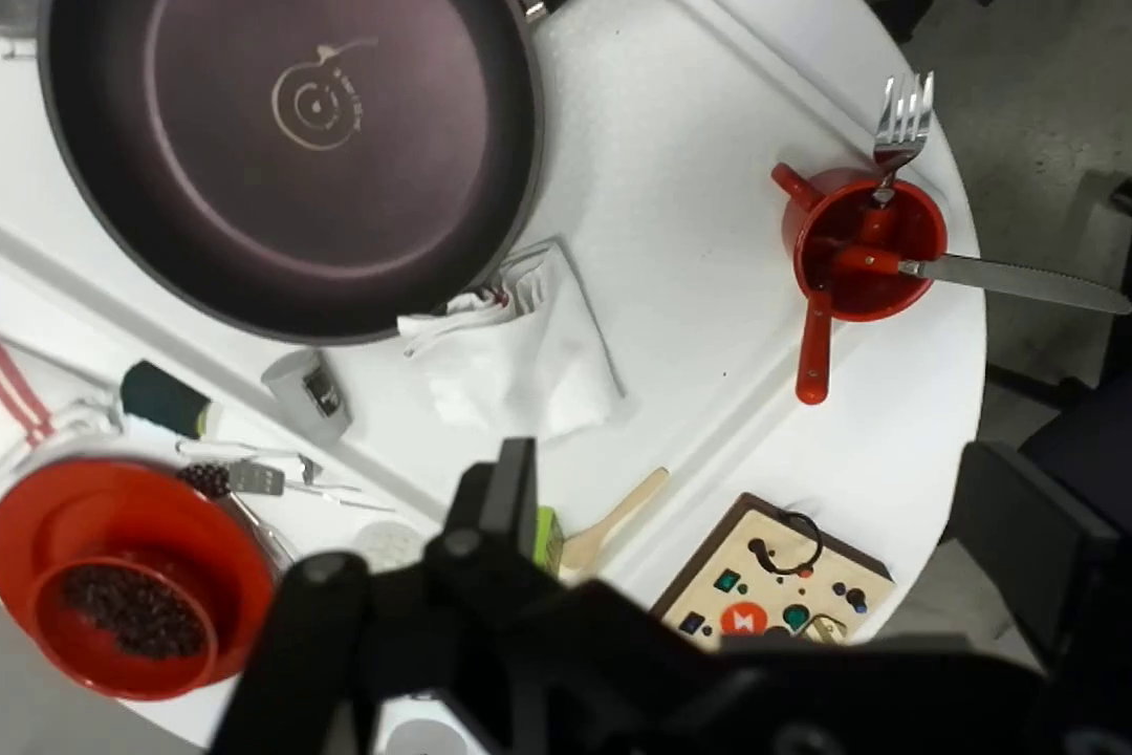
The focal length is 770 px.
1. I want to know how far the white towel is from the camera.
23.8in.
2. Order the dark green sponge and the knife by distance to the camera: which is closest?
The knife.
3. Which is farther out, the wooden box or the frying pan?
The wooden box.
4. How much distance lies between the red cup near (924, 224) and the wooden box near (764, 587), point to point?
12.8in.
